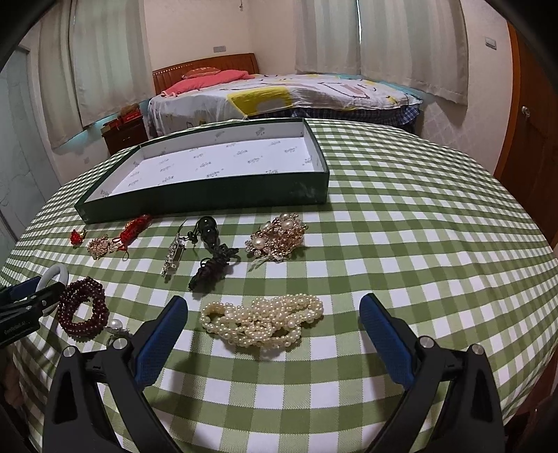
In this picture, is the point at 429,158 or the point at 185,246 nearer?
the point at 185,246

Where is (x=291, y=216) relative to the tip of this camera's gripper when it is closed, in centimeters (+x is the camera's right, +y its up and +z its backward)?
(1.6, 5.5, -5.3)

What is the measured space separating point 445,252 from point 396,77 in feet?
5.474

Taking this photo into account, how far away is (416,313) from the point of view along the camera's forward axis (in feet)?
0.371

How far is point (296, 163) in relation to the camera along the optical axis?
0.266 meters

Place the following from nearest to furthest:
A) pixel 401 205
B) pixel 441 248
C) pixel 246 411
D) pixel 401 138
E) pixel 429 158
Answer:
pixel 246 411 → pixel 441 248 → pixel 401 205 → pixel 429 158 → pixel 401 138

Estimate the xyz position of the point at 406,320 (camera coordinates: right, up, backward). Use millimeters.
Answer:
(87, -53, -111)

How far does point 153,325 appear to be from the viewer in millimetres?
78

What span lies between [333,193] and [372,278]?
10.7 centimetres

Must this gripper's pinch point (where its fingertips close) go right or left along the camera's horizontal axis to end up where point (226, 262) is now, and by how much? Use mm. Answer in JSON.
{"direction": "left", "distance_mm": 34}

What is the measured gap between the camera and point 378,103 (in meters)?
0.857

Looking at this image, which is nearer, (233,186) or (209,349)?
(209,349)

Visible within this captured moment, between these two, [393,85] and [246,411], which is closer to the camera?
[246,411]

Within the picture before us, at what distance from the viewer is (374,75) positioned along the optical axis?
3.872ft

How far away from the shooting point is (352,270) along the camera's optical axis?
14.5cm

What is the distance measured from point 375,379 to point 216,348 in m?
0.093

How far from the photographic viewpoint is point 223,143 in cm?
35.1

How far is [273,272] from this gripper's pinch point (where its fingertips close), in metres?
0.025

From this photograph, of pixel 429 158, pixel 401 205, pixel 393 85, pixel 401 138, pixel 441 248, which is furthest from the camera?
pixel 393 85

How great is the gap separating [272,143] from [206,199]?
7.46 inches

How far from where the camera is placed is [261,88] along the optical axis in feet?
1.869

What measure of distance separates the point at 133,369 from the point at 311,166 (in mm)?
267

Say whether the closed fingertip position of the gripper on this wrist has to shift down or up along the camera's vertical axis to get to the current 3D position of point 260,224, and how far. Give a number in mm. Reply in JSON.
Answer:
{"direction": "up", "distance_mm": 49}

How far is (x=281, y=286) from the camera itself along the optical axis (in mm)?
141

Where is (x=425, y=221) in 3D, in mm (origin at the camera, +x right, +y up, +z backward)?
(154, 18, -175)

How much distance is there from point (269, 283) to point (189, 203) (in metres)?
0.119

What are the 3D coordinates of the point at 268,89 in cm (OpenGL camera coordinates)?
(-1.1, 48.0, -56.4)
